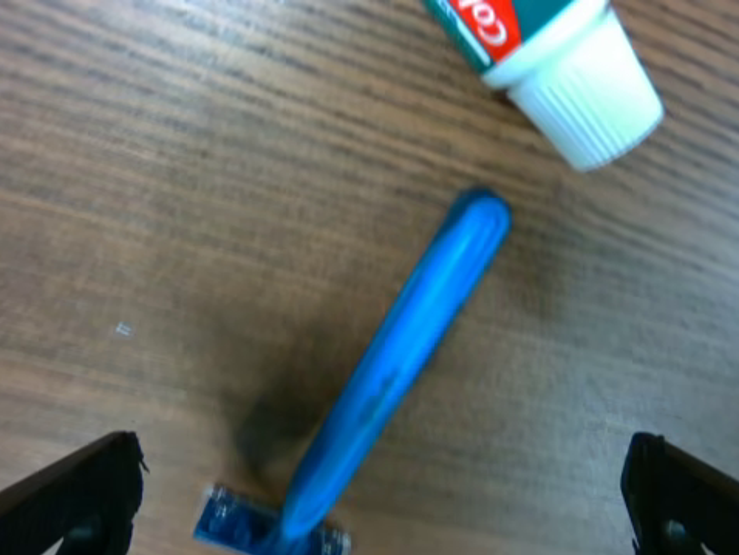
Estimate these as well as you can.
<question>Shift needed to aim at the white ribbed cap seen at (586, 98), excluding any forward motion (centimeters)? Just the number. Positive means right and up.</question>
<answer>(+3.0, +6.4)</answer>
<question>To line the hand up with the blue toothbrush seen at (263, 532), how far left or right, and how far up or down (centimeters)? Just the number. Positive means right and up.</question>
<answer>(-3.1, -4.5)</answer>
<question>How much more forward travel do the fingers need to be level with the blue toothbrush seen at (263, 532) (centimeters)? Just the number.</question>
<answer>1.8</answer>
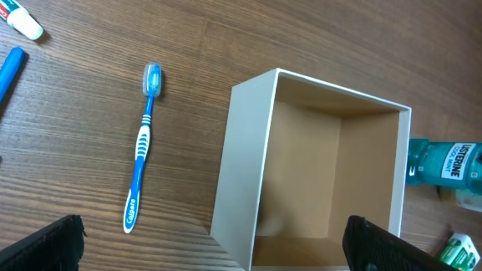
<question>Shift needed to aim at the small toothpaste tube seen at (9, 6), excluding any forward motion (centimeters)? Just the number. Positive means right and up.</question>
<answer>(-18.7, +6.8)</answer>
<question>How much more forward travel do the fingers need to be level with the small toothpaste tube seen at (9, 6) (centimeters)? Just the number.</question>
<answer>20.0</answer>
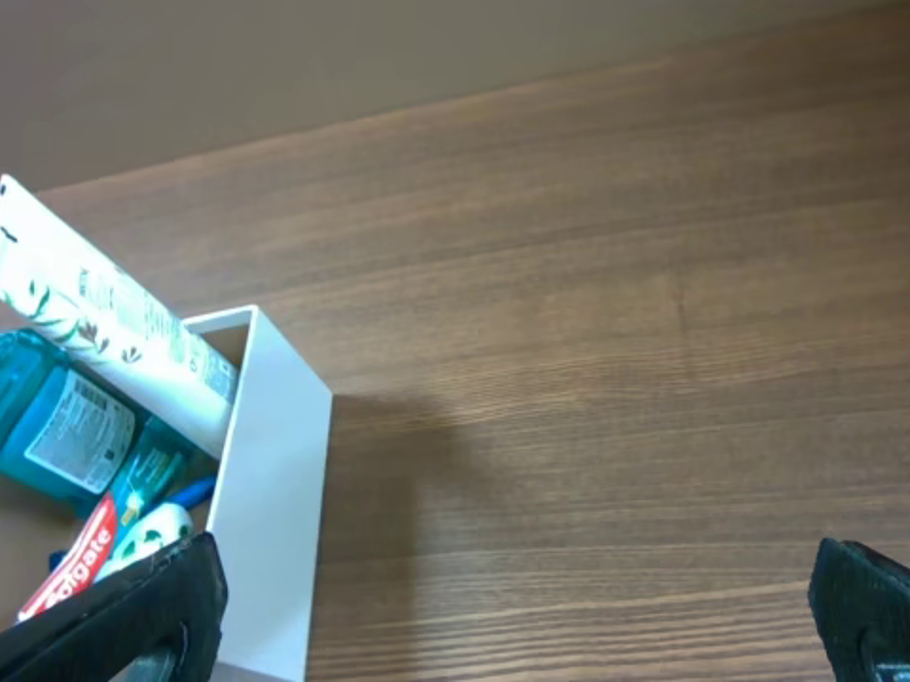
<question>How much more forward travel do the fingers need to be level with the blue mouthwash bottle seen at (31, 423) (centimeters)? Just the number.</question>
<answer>20.2</answer>
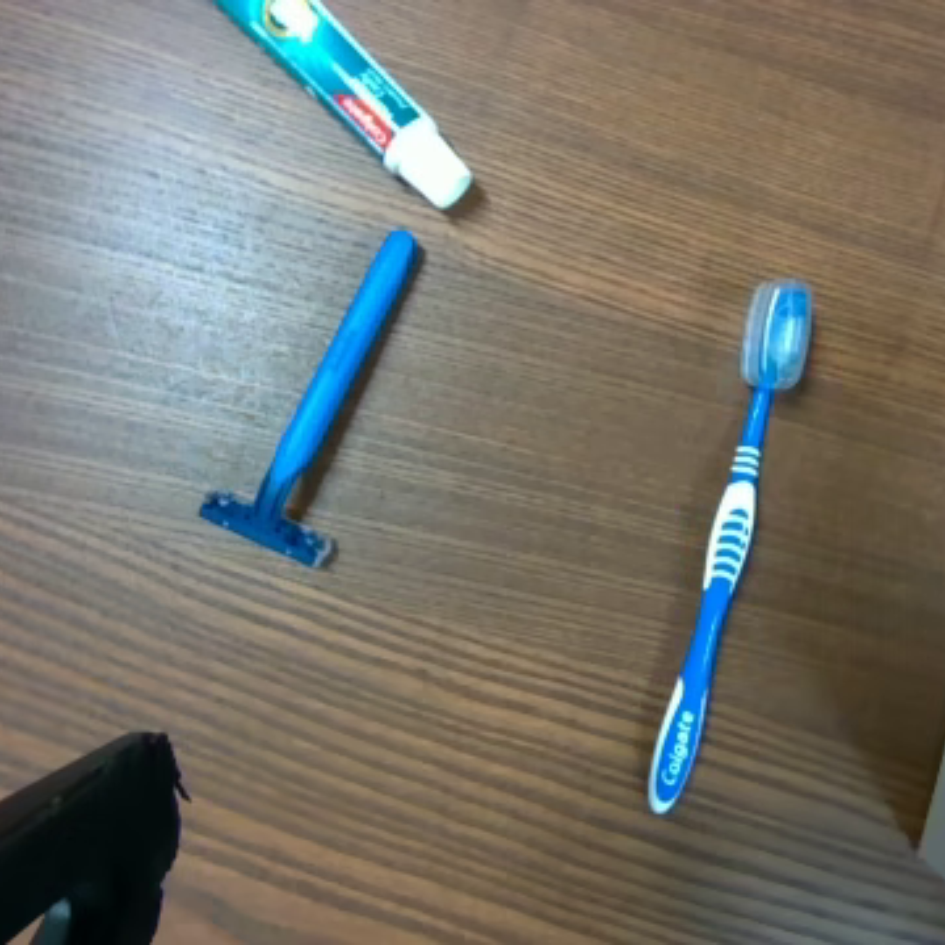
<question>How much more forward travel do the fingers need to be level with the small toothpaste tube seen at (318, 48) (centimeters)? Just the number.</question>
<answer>23.0</answer>
